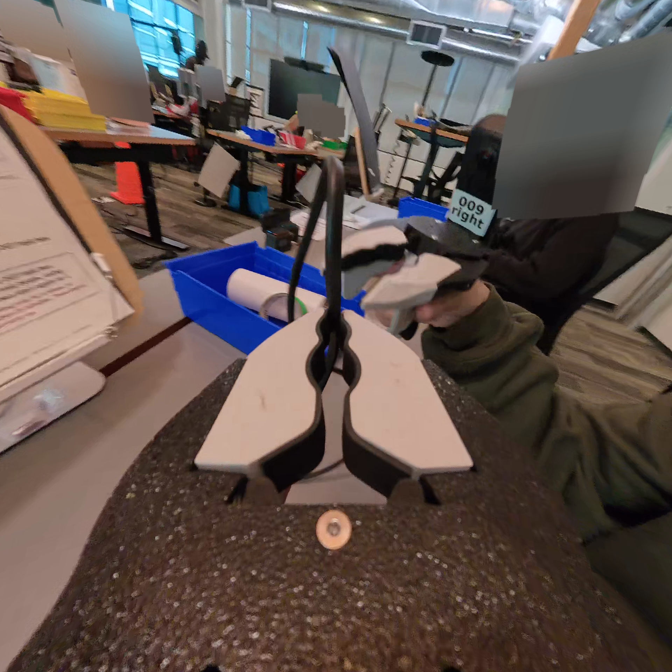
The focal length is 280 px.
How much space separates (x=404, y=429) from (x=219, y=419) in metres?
0.048

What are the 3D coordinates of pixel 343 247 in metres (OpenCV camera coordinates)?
(0.005, -0.063, 0.202)

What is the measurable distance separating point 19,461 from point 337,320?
38.9cm

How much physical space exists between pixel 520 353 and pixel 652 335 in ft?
13.641

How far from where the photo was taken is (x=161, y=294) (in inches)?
22.28

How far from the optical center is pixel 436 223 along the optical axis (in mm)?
264

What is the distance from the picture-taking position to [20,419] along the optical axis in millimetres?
316

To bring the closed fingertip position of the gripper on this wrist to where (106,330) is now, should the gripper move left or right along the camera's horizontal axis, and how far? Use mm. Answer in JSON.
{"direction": "left", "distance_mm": 253}

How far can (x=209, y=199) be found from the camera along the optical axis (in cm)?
335.8

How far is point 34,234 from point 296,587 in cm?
39.3

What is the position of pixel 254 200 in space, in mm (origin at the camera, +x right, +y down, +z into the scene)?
(-925, -1541, 3204)

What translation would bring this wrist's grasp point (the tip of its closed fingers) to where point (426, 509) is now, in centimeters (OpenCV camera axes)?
(1.7, 4.2, -9.1)

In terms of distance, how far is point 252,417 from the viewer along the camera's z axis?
0.074 meters

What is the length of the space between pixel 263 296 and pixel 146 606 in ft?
1.689

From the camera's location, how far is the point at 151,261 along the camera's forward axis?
6.560ft

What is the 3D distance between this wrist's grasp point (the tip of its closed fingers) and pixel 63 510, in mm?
334

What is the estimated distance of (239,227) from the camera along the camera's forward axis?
115.50 inches

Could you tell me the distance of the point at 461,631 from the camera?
0.039 metres

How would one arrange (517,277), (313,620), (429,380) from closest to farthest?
1. (313,620)
2. (429,380)
3. (517,277)

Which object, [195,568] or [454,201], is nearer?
[195,568]

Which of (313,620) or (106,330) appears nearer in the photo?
(313,620)

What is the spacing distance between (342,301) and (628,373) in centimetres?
287.4

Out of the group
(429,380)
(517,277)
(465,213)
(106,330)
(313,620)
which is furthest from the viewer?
(517,277)

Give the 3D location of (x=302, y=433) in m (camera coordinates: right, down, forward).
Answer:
(-0.008, 0.024, 0.070)

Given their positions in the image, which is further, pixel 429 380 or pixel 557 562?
pixel 429 380

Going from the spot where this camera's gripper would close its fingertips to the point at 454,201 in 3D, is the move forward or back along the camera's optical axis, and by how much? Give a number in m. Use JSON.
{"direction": "forward", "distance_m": 0.110}

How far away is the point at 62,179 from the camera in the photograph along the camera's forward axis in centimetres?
29.9
